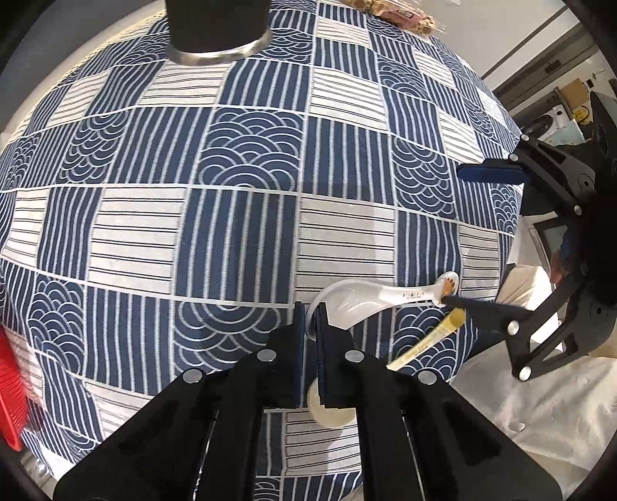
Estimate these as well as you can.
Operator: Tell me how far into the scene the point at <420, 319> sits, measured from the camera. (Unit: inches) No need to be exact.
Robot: about 7 in
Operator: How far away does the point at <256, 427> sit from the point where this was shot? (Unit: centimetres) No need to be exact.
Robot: about 5 cm
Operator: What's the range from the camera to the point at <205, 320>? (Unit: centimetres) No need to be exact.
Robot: about 13 cm
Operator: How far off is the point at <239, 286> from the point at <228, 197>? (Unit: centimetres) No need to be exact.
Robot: about 6 cm
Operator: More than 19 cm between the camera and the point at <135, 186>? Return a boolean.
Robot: false
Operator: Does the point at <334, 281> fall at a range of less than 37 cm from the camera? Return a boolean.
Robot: true
